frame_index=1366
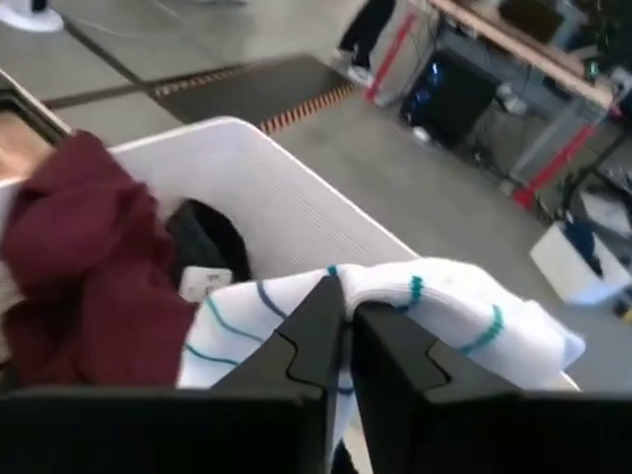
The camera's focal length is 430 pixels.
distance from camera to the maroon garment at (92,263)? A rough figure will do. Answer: 0.3 m
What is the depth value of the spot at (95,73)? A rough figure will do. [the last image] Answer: 2.0 m
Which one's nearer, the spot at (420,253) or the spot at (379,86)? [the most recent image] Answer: the spot at (420,253)
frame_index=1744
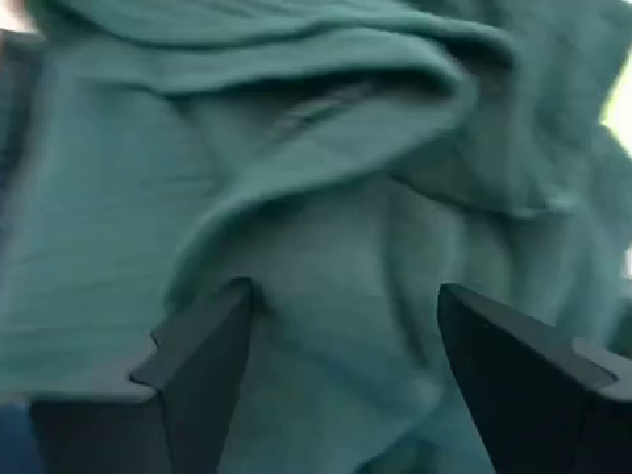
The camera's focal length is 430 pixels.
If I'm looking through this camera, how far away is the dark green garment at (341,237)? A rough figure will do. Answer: 0.1 m
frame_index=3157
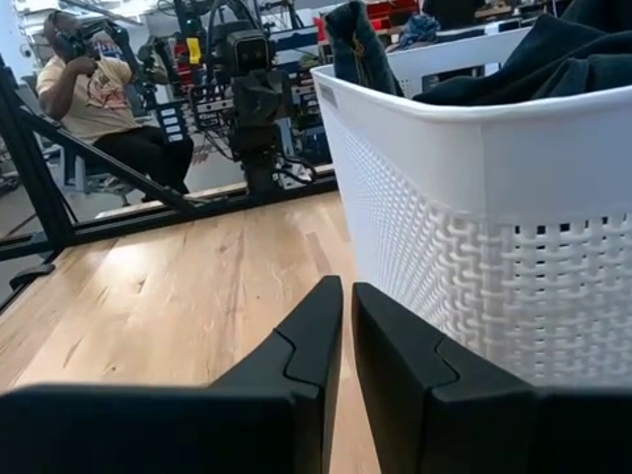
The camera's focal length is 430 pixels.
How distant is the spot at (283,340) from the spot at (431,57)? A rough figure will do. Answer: 0.4 m
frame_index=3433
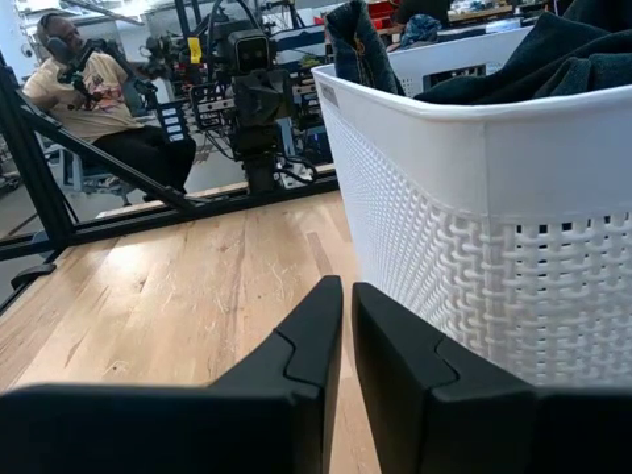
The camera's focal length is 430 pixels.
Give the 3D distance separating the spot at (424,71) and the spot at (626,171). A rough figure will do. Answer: 0.4 m
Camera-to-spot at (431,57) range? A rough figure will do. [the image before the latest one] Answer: 0.4 m
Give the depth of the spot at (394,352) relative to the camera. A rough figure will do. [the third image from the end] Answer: 0.1 m
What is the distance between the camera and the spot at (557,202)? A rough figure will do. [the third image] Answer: 0.1 m
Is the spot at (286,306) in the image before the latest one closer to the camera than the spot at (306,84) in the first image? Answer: yes
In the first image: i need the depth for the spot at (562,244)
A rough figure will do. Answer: 2.5 m
